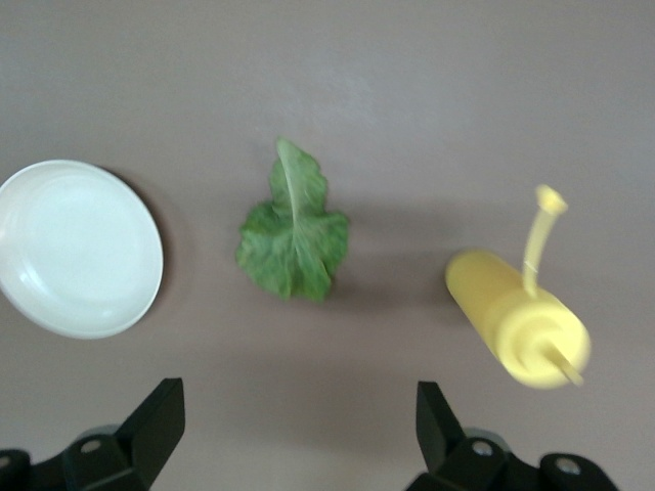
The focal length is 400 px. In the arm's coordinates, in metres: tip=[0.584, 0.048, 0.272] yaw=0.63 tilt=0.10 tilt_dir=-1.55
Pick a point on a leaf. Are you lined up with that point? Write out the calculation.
Leaf: pixel (292, 250)
Where the gripper would land: (332, 251)
Error right in the picture ~ -0.043 m
Error up in the picture ~ 0.004 m
Picture right, in the arm's axes = (cos(yaw), sin(yaw)) = (cos(0.63), sin(0.63)) = (0.808, 0.589)
Picture up, in the arm's axes = (-sin(yaw), cos(yaw)) = (-0.589, 0.808)
Move = error right * picture right + error up * picture up = -0.043 * (0.808, 0.589) + 0.004 * (-0.589, 0.808) = (-0.037, -0.022) m
Goal = tip + move = (0.584, 0.048) + (-0.037, -0.022) = (0.547, 0.026) m
Length of the move = sqrt((-0.037)**2 + (-0.022)**2) = 0.043 m
Lined up (within 0.02 m)? 0.043 >= 0.02, so no
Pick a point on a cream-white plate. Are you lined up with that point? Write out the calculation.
Cream-white plate: pixel (83, 256)
Where the gripper would land: (332, 251)
Error right in the picture ~ -0.285 m
Error up in the picture ~ -0.006 m
Picture right, in the arm's axes = (cos(yaw), sin(yaw)) = (cos(0.63), sin(0.63)) = (0.808, 0.589)
Picture up, in the arm's axes = (-sin(yaw), cos(yaw)) = (-0.589, 0.808)
Move = error right * picture right + error up * picture up = -0.285 * (0.808, 0.589) + (-0.006) * (-0.589, 0.808) = (-0.227, -0.173) m
Goal = tip + move = (0.584, 0.048) + (-0.227, -0.173) = (0.357, -0.125) m
Length of the move = sqrt((-0.227)**2 + (-0.173)**2) = 0.285 m
Lined up (within 0.02 m)? 0.285 >= 0.02, so no
